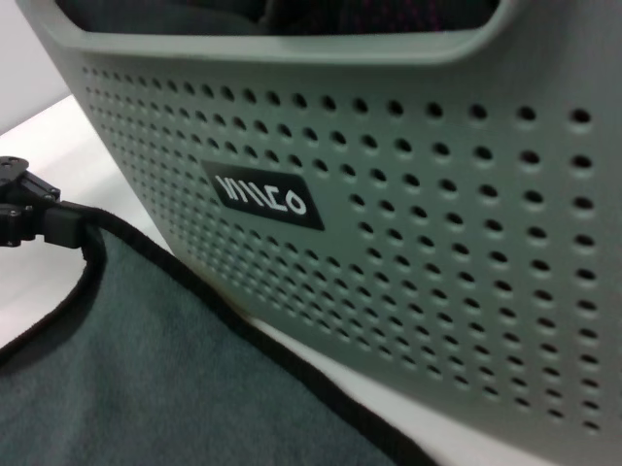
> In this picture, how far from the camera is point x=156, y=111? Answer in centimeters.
Point x=156, y=111 sits about 22.4 centimeters away.
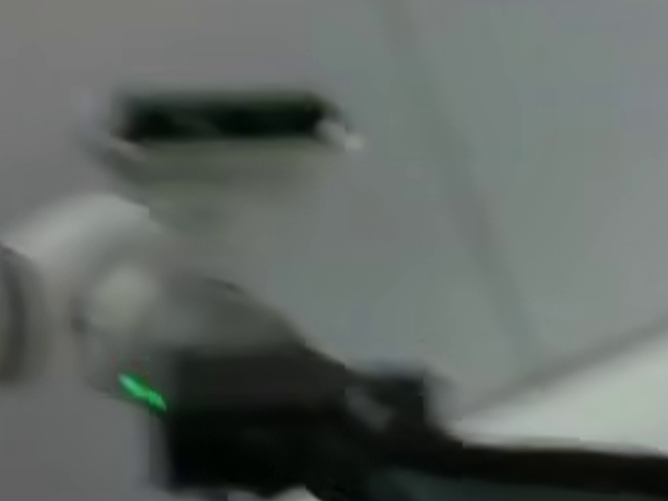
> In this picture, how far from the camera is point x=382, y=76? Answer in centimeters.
Point x=382, y=76 sits about 79.7 centimeters away.
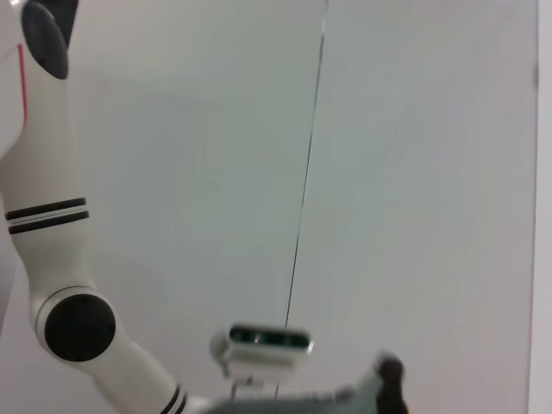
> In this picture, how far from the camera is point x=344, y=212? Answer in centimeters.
Point x=344, y=212 sits about 82.4 centimeters away.
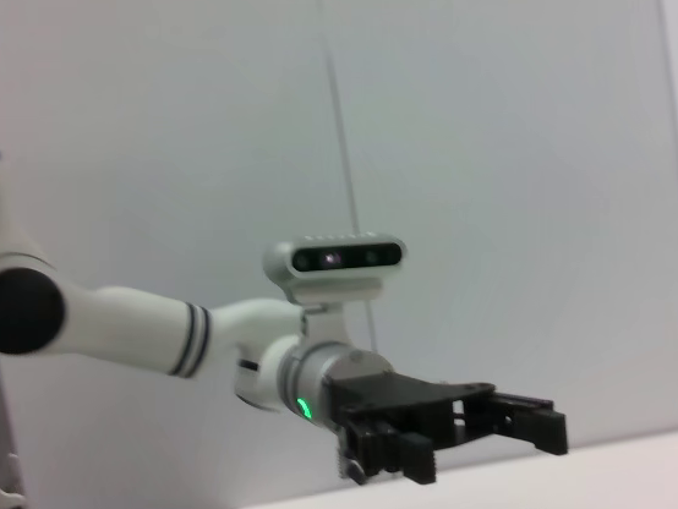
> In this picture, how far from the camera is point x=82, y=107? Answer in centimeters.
Point x=82, y=107 sits about 76.7 centimeters away.
